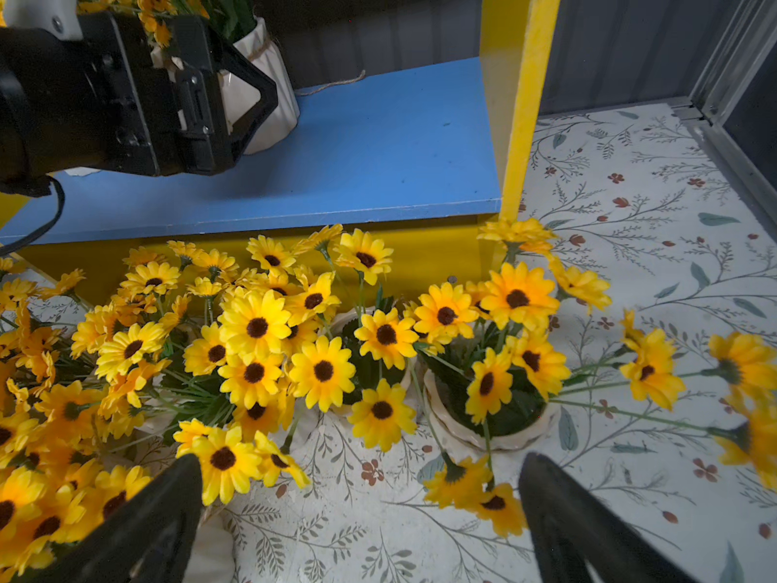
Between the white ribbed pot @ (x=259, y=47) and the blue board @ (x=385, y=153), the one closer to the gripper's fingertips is the blue board.
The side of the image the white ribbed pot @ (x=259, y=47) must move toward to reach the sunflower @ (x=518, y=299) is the right.
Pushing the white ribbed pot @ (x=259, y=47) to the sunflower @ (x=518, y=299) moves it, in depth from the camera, closer
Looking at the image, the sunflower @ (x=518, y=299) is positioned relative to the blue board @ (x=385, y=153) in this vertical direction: down.
